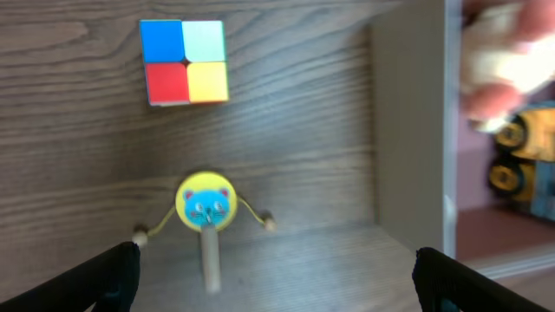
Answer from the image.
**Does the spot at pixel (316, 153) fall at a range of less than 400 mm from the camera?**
Yes.

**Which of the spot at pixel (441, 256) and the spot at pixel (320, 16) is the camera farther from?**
The spot at pixel (320, 16).

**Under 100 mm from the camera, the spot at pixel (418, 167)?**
No.

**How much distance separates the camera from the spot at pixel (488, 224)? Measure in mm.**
Approx. 258 mm.

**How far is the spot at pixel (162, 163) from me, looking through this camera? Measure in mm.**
Approx. 231 mm.

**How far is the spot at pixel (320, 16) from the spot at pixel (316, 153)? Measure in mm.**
Approx. 115 mm.

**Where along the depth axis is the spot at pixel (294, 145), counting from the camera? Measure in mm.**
Approx. 247 mm.

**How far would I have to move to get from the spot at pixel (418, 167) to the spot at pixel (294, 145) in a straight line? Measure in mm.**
Approx. 100 mm.

